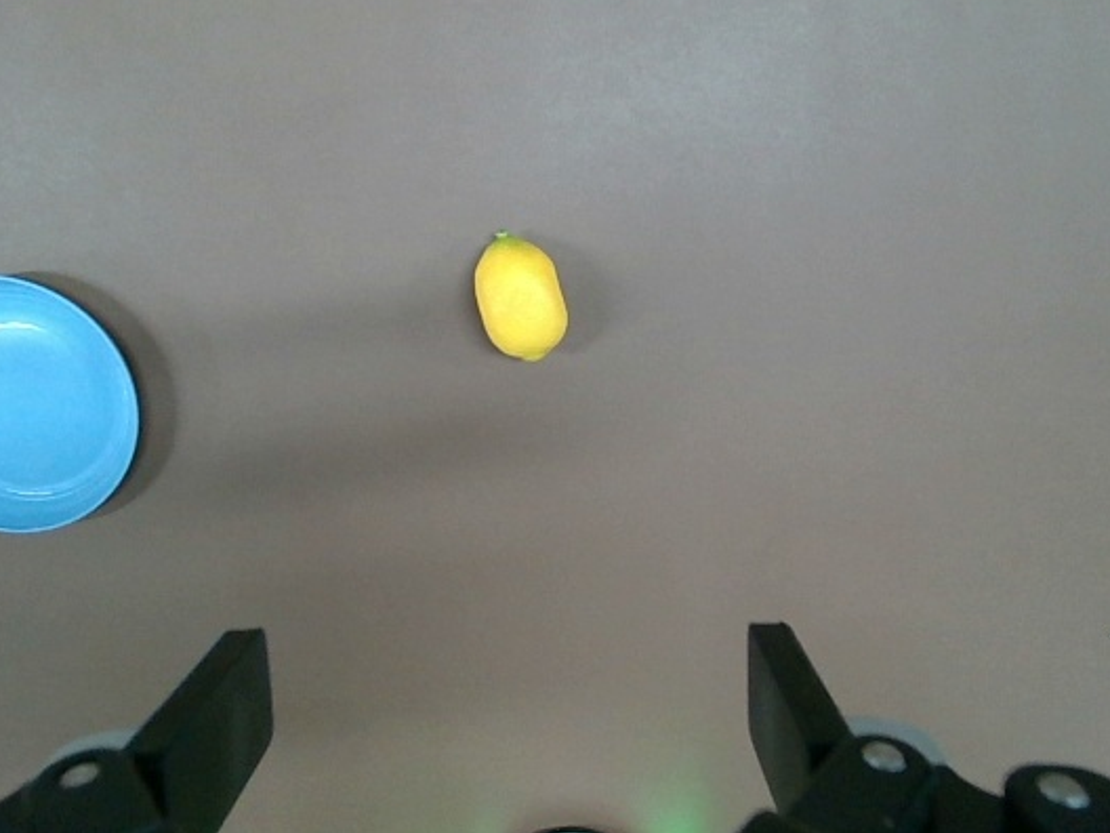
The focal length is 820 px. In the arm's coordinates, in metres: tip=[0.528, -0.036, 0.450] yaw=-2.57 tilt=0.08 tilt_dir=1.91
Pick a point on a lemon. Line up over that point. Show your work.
Lemon: pixel (518, 297)
Where the gripper would land: (552, 315)
Offset right in the image ≈ -0.023 m
Offset up in the image ≈ 0.012 m
Image right, in the arm's axes = (cos(yaw), sin(yaw)) = (cos(-2.57), sin(-2.57)) = (-0.841, -0.541)
Image up, in the arm's axes = (-sin(yaw), cos(yaw)) = (0.541, -0.841)
Move = offset right × image right + offset up × image up = -0.023 × (-0.841, -0.541) + 0.012 × (0.541, -0.841) = (0.026, 0.002) m
New position = tip + move = (0.528, -0.036) + (0.026, 0.002) = (0.554, -0.034) m
Distance to move = √(0.026² + 0.002²) = 0.026 m
Lined up before the move (within 0.02 m)? 0.026 ≥ 0.02, so no
